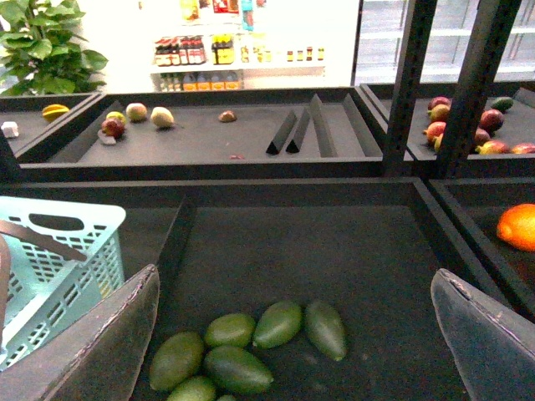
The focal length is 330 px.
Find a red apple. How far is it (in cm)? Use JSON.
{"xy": [112, 127], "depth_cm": 127.8}
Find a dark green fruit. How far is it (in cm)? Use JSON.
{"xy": [279, 323], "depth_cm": 52.2}
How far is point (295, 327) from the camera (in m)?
0.53
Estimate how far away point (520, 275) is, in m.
0.63
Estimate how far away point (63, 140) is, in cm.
122.0
